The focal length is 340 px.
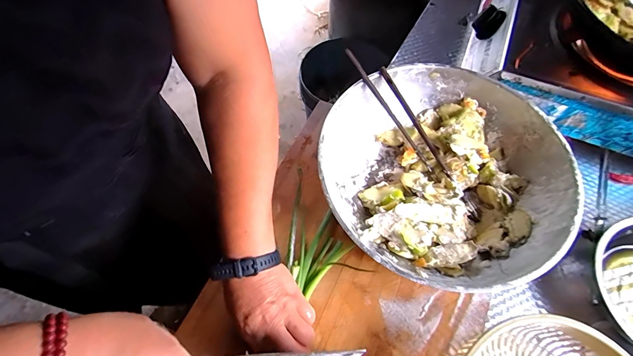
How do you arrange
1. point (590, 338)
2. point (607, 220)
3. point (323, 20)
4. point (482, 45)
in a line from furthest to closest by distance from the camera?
point (323, 20) → point (482, 45) → point (607, 220) → point (590, 338)

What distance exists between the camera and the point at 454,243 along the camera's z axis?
420 millimetres

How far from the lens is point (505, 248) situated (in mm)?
403

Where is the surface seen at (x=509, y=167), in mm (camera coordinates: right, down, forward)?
(275, -14, 481)

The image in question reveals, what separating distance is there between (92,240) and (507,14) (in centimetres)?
73.0

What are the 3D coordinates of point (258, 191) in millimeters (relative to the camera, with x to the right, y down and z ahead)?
(-61, 14, 355)

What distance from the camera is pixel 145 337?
26.5 centimetres

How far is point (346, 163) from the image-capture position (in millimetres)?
468

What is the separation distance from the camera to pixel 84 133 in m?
0.213

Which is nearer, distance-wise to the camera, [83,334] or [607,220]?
[83,334]

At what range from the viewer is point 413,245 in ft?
1.331

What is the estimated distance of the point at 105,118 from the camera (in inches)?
8.49

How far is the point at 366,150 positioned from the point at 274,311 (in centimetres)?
26.1

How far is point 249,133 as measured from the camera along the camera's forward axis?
0.323 meters

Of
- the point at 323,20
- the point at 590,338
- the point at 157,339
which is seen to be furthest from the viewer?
the point at 323,20

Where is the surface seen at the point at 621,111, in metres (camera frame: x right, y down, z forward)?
(0.408, -0.089, 0.452)

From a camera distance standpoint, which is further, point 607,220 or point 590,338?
point 607,220

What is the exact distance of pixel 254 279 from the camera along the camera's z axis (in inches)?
14.51

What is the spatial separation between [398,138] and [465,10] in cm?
38.9

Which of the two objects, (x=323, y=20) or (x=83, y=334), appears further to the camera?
(x=323, y=20)

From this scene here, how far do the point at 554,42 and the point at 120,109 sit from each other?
23.33 inches

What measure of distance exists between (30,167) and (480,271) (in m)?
0.428

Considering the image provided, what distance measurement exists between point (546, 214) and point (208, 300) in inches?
16.74
